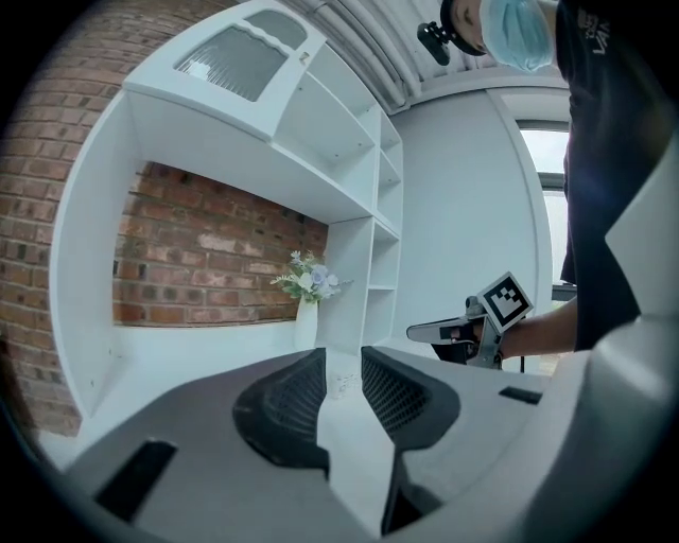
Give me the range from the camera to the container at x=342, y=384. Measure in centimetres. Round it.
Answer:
around 30 cm
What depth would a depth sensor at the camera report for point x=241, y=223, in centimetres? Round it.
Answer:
around 50 cm
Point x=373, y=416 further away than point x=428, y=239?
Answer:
no
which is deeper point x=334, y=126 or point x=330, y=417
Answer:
point x=334, y=126
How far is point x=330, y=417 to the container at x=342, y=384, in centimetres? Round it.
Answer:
around 7 cm
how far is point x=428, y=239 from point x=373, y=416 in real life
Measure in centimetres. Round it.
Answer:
around 100 cm
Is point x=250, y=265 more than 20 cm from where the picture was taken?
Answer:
yes
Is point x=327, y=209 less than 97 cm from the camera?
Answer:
yes
